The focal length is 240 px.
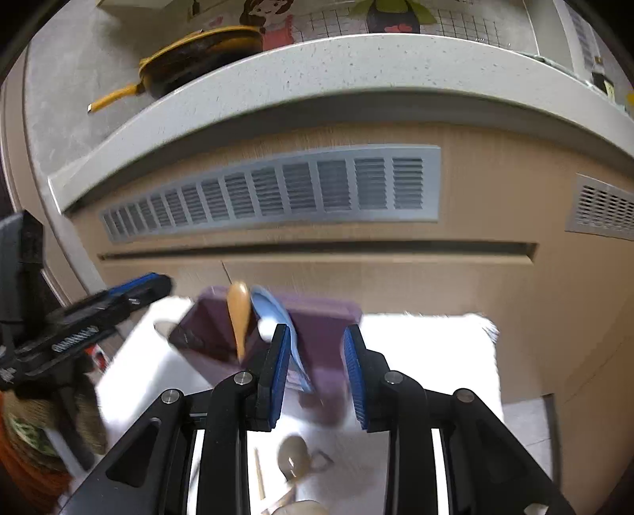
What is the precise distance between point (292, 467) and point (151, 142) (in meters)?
0.398

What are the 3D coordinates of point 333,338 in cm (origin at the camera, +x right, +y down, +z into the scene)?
(1.7, 6.8, 23.2)

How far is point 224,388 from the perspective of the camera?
72 mm

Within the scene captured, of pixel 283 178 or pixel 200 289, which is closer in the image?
pixel 283 178

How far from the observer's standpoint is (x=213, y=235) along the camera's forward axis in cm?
31.7

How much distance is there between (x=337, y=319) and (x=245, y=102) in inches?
8.65

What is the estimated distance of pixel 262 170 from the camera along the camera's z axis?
24.6cm

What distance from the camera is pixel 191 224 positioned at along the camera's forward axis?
0.312 meters

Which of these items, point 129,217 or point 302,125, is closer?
point 302,125

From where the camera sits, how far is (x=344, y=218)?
0.262 m

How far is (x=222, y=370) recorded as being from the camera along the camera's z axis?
193 mm

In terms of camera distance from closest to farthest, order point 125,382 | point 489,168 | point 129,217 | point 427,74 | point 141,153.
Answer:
point 427,74, point 489,168, point 141,153, point 125,382, point 129,217

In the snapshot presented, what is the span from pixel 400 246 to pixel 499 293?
16.7 centimetres

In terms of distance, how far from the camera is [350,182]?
0.235 metres

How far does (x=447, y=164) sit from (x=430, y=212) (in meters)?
0.056

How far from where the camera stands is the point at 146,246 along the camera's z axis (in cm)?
36.6

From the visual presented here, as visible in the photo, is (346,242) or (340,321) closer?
(340,321)

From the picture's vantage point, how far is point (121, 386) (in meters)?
0.274

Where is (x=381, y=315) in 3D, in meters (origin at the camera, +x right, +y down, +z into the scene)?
(0.093, 0.066, 0.335)

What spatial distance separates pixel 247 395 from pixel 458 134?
25.6cm

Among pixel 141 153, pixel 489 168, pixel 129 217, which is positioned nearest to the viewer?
pixel 489 168

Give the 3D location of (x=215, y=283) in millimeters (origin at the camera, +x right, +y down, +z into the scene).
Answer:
(-167, 25, 383)

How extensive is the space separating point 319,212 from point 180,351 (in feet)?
0.698
